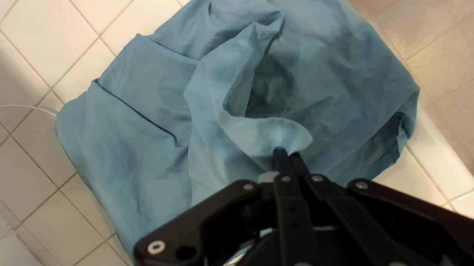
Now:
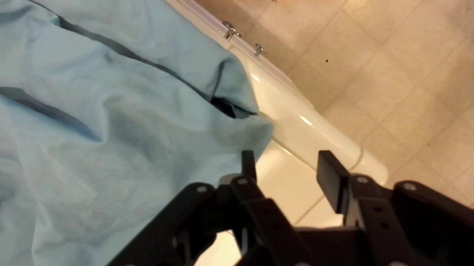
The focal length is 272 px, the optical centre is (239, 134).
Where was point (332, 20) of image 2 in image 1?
hidden
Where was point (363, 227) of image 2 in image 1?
on the gripper
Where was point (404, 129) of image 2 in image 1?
hidden
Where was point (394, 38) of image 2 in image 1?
[447, 100]
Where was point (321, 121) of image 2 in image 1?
[454, 152]
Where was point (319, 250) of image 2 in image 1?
on the gripper
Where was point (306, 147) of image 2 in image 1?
[437, 168]
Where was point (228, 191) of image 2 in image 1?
on the gripper
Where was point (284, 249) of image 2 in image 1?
on the gripper
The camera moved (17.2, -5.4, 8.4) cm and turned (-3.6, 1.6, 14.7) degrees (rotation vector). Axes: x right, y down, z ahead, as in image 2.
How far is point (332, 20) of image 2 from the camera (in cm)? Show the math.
Match in image 1: hidden, so can't triangulate
Depth by eye ~ 117.3 cm
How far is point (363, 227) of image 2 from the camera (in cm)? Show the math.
Match in image 1: it moves with the camera, so can't triangulate
Depth by eye ~ 9.0 cm
